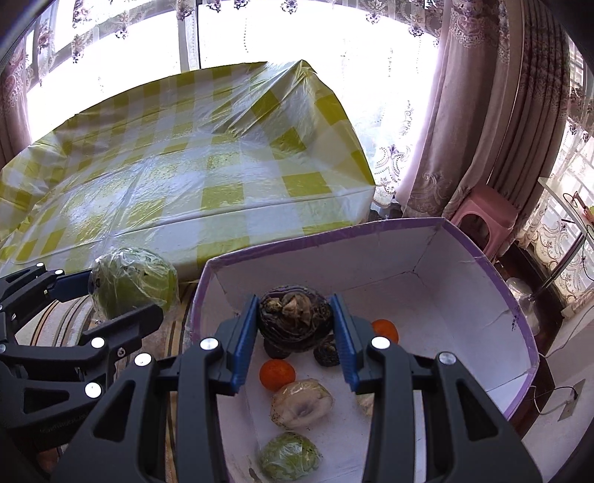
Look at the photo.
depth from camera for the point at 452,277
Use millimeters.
261 millimeters
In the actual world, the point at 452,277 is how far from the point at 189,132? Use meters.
0.607 meters
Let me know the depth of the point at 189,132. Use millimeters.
465 millimeters
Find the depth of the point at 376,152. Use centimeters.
96.7 centimeters
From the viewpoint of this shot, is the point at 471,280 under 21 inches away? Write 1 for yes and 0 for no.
1
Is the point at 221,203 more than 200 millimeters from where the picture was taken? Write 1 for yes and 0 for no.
1
